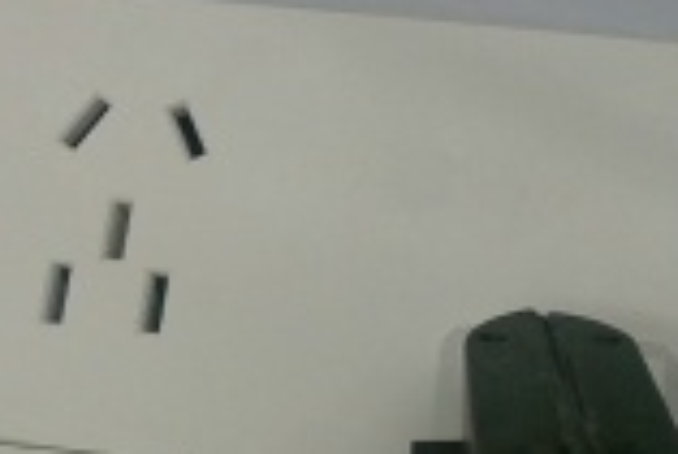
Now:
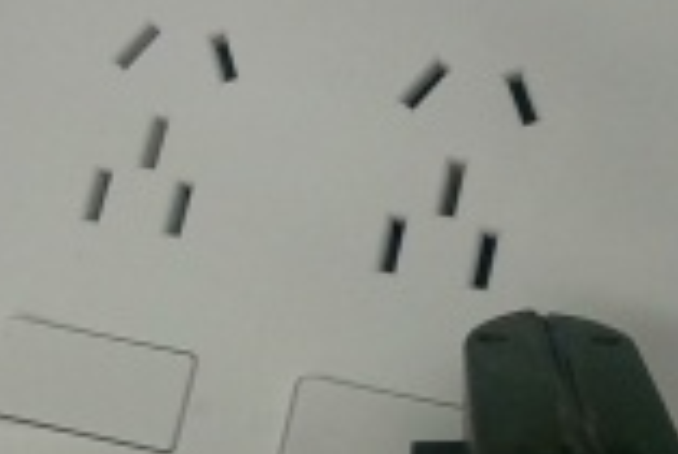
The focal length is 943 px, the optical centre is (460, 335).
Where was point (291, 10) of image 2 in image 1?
out of view
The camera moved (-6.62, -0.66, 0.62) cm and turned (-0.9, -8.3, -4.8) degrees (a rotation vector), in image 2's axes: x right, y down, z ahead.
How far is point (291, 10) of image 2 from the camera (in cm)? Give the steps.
Match in image 1: out of view, so can't triangulate
Estimated depth ≈ 13.6 cm
